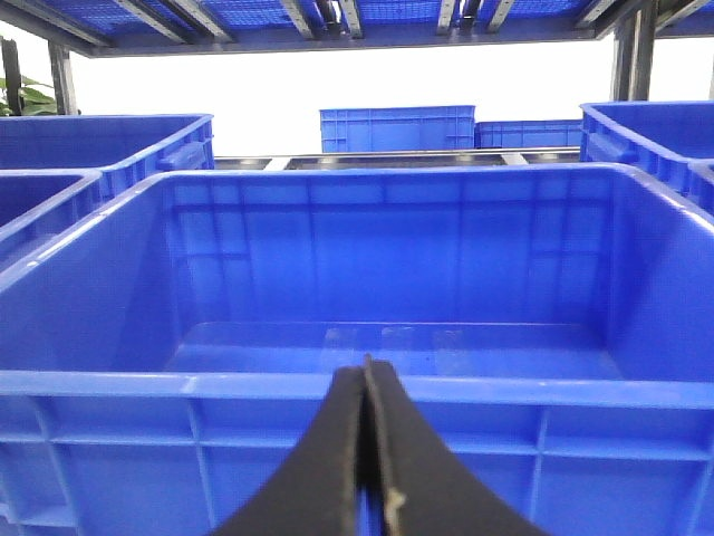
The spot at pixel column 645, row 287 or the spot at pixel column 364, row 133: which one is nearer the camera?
spot at pixel column 645, row 287

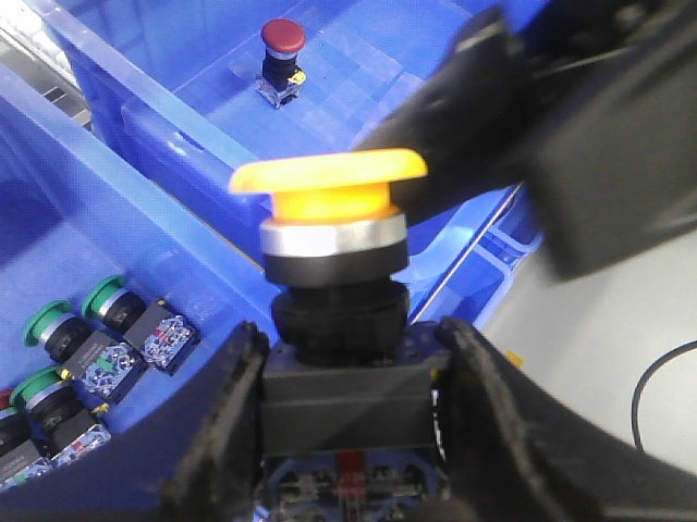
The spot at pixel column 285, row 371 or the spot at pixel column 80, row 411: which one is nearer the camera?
spot at pixel column 285, row 371

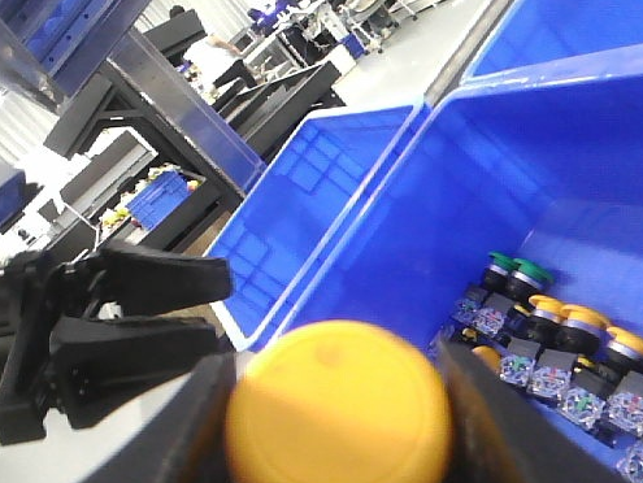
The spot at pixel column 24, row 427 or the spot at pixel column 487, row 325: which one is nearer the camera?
spot at pixel column 24, row 427

